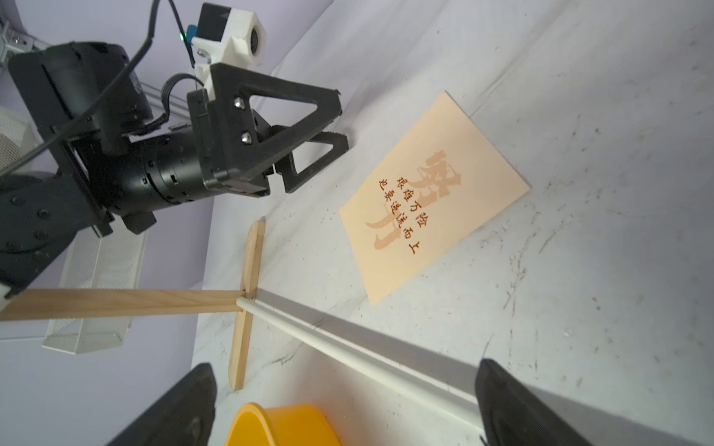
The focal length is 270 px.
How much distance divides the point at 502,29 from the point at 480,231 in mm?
131

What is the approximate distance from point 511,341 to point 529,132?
115 mm

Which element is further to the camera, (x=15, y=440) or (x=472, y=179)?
(x=15, y=440)

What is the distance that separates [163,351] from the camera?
1.914 ft

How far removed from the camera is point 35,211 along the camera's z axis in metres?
0.167

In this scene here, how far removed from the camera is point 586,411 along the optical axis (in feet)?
0.443

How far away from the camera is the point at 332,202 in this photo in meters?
0.300

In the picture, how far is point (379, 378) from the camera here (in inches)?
7.62

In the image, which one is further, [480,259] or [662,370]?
[480,259]

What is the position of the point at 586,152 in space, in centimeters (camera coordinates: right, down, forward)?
(11.9, -3.4, 15.0)

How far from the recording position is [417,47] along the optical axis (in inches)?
9.67

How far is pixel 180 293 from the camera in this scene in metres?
0.335

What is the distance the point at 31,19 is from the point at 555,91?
76.2cm

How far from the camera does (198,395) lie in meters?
0.084

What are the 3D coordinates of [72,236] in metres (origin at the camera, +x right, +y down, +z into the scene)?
(-0.203, 0.009, 0.184)

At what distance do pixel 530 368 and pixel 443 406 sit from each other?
0.180 feet

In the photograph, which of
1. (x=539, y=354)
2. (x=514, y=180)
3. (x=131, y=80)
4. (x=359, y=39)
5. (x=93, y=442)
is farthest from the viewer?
(x=93, y=442)

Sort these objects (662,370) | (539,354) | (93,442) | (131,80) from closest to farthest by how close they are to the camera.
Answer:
(662,370), (539,354), (131,80), (93,442)

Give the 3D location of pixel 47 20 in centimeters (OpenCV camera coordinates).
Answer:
(-52.7, -32.1, 43.2)

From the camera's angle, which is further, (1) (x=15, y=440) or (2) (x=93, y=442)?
(2) (x=93, y=442)

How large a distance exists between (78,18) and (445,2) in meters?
0.597

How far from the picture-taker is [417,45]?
0.806 ft

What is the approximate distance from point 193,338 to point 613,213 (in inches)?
29.59
